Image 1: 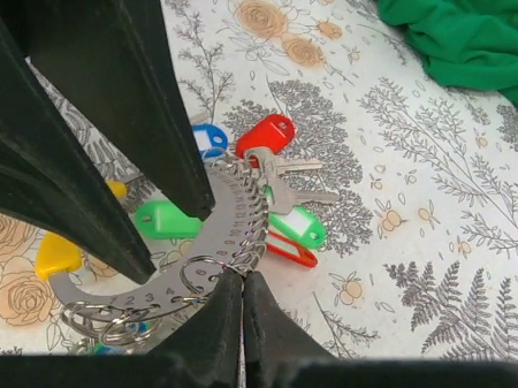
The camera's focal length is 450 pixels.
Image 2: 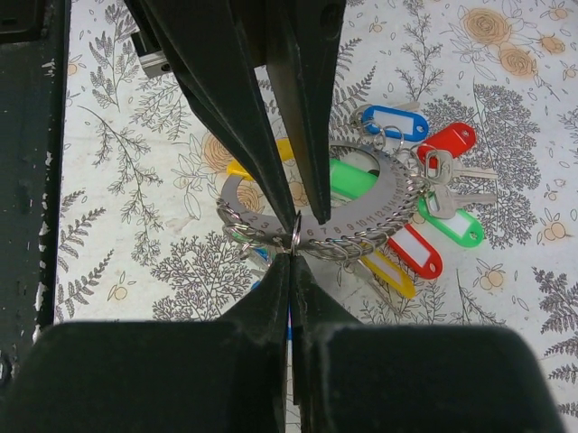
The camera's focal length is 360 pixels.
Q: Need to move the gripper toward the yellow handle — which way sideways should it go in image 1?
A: Left.
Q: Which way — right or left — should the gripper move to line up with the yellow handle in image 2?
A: Right.
